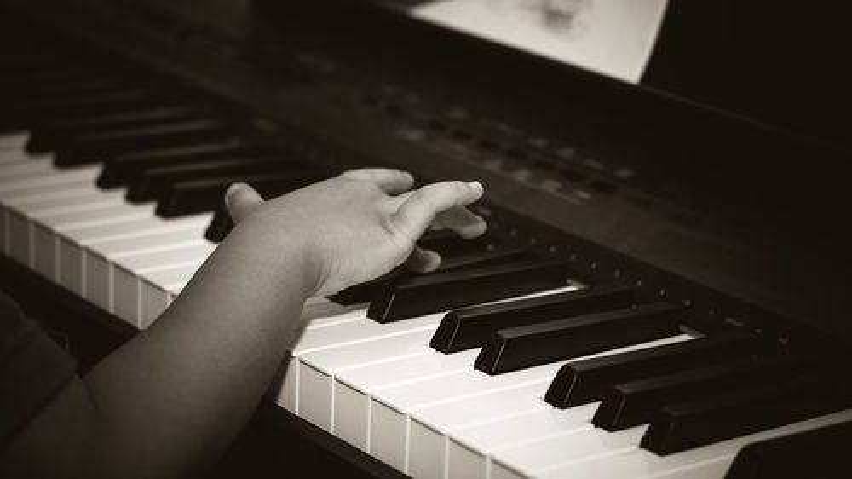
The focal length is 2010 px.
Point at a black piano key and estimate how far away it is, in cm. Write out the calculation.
Pixel: (641, 367)
Endpoints: (544, 396), (752, 338)
Span in pixels = √((752 - 544)² + (396 - 338)²) = 216 px
Actual span ≈ 8.2 cm
Depth = focal length × actual span / span in pixels = 2010 × 8.2 / 216 = 76.3 cm
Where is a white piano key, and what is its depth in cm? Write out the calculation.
Pixel: (449, 396)
Endpoints: (370, 430), (687, 334)
Span in pixels = √((687 - 370)² + (430 - 334)²) = 331 px
Actual span ≈ 12.2 cm
Depth = focal length × actual span / span in pixels = 2010 × 12.2 / 331 = 74.1 cm
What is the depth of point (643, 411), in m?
0.735
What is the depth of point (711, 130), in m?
0.869
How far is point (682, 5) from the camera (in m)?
0.886
